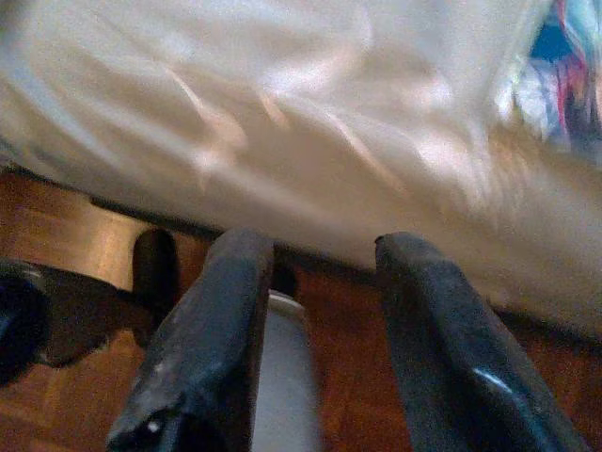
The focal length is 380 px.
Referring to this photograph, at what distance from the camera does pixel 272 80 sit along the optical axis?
0.705 feet

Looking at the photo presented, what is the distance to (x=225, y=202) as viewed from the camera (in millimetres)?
252

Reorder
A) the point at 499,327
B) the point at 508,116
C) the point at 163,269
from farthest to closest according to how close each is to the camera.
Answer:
the point at 163,269, the point at 508,116, the point at 499,327

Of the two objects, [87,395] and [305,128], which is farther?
[87,395]

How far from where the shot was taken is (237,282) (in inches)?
2.64

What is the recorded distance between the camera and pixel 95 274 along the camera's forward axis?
660mm

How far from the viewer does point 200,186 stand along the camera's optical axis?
0.806 ft

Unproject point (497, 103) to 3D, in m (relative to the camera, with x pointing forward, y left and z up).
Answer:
(0.209, -0.112, 0.067)

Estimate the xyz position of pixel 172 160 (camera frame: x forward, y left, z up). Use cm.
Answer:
(23.8, 7.9, 3.9)

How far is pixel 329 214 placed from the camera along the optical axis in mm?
241

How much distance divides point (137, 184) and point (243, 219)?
2.96 inches

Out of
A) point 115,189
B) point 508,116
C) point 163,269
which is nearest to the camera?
point 508,116

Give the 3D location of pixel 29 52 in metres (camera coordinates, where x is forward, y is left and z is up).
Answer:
(0.224, 0.158, 0.101)

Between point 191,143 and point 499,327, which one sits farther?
point 191,143

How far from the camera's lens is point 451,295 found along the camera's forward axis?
0.218 feet

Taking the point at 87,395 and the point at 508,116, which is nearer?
the point at 508,116

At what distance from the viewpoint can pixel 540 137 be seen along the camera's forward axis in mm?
208

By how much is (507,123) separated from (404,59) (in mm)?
68

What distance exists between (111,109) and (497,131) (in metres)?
0.23

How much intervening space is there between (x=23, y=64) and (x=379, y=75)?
0.21 metres

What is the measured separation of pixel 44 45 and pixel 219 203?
13.7 cm

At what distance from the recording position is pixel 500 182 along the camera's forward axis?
8.39 inches
